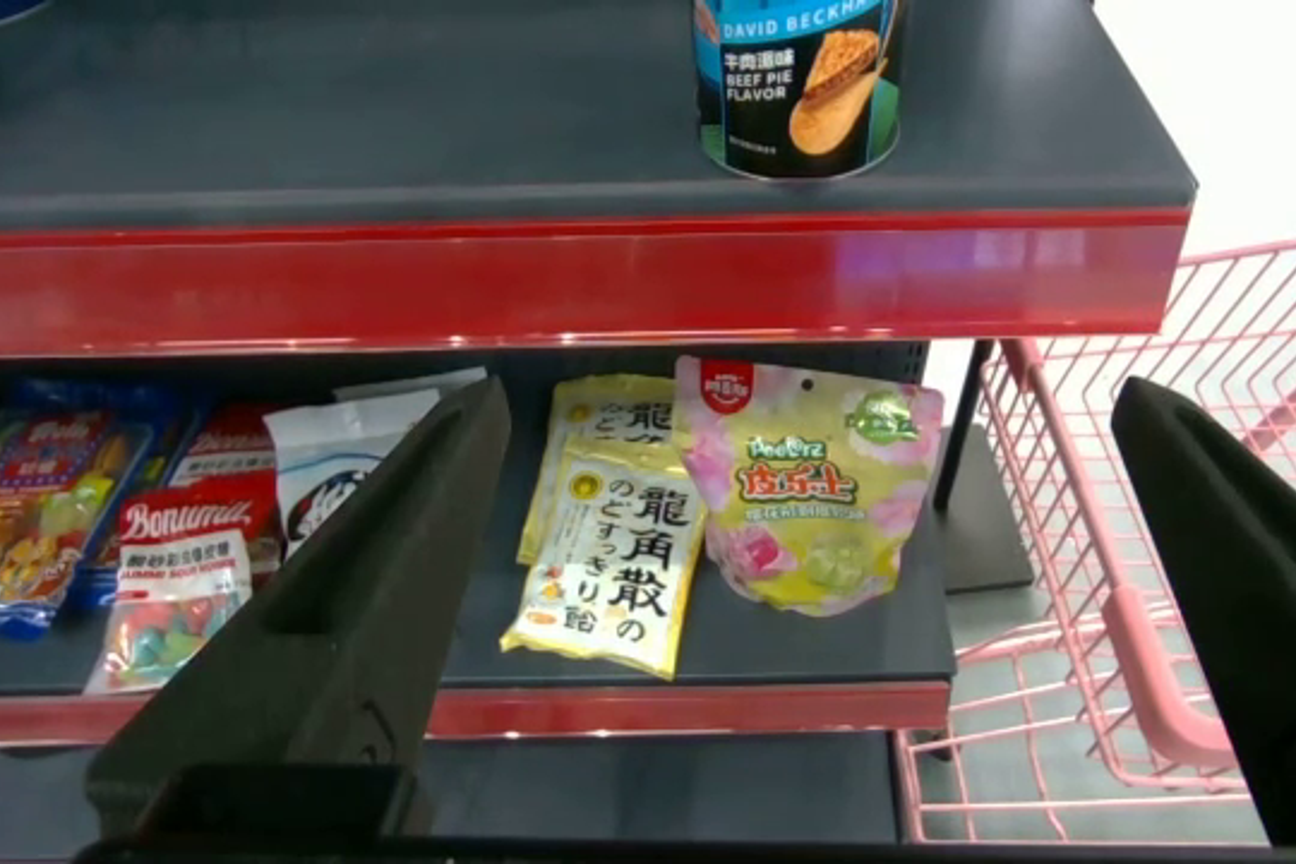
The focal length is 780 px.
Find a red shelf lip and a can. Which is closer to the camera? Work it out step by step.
Red shelf lip: at (25, 721), depth ≈ 58.8 cm
Can: at (800, 58), depth ≈ 22.1 cm
Compare the depths: 22.1 < 58.8
Closer to the camera: can
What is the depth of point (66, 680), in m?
0.585
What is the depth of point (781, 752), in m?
0.944
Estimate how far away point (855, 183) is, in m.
0.251
